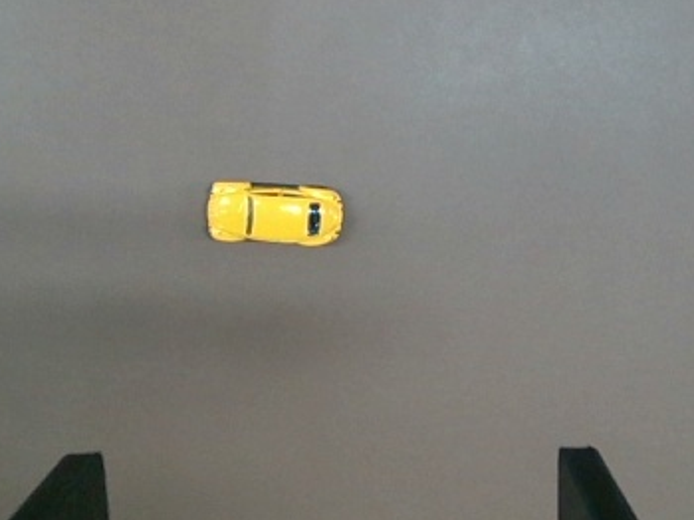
At what distance from the camera does the spot at (542, 243) appear (centimeters)?
Answer: 61.8 cm.
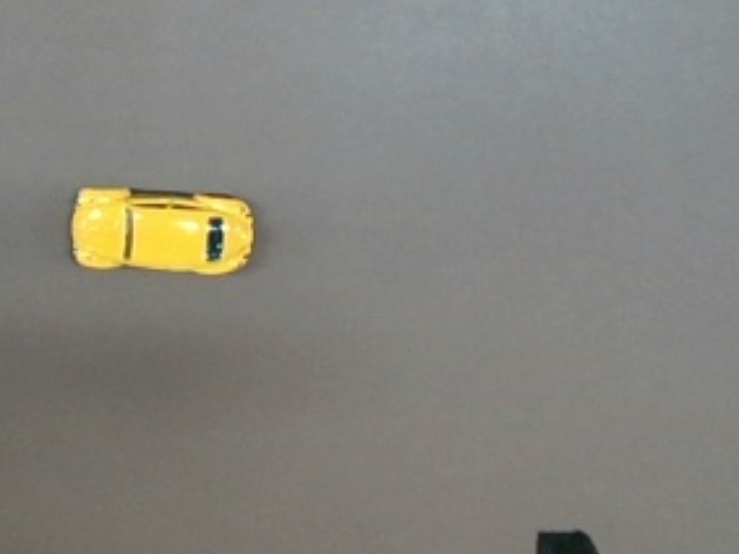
At what distance from the camera does the spot at (53, 74) appear (centimeters)?
Answer: 58.7 cm.
